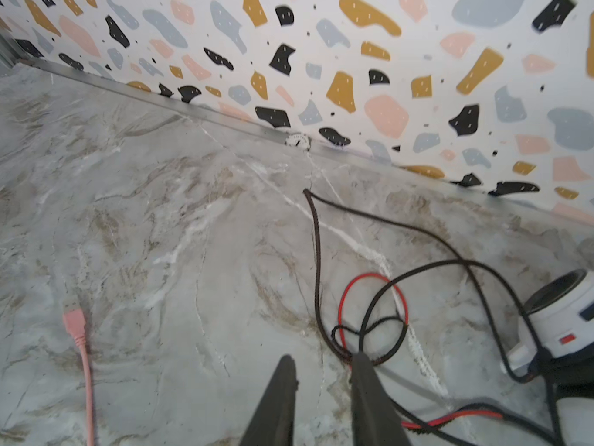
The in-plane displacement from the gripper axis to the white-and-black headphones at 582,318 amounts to 19.7 centimetres right and 8.6 centimetres down.
